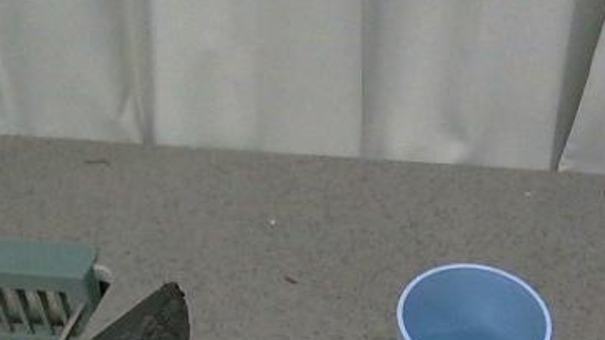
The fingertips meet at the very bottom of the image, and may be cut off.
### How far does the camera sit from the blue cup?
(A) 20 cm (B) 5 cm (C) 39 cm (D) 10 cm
(C) 39 cm

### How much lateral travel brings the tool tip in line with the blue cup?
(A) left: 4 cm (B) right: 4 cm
(B) right: 4 cm

